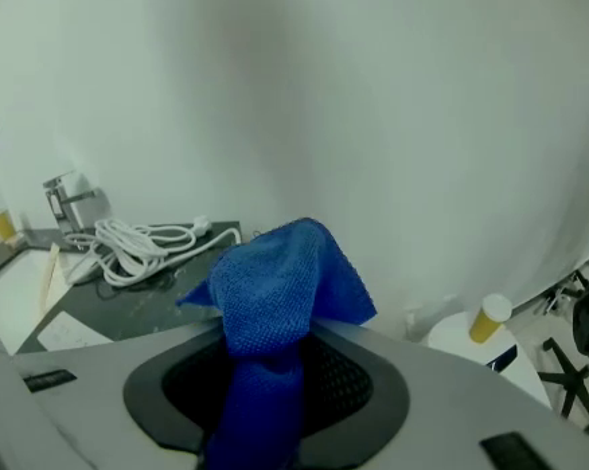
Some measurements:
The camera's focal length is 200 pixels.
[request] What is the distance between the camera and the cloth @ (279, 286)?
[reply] 90 mm from the camera.
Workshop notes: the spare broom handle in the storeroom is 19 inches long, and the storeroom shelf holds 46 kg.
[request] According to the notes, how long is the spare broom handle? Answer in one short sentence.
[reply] The spare broom handle is 19 inches long.
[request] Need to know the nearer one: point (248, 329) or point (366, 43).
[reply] Should be point (248, 329).
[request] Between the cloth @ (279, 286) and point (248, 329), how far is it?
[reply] My estimate is 23 mm.
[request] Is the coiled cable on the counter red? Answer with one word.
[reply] No
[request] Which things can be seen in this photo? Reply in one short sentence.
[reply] The photo shows a blue cloth, a coiled white cable, a metal faucet, a dark countertop, a yellow cup with a white lid on a white round table, and part of a black chair base.
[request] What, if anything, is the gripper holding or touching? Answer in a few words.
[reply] A blue cloth
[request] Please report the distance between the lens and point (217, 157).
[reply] Somewhere near 429 mm.
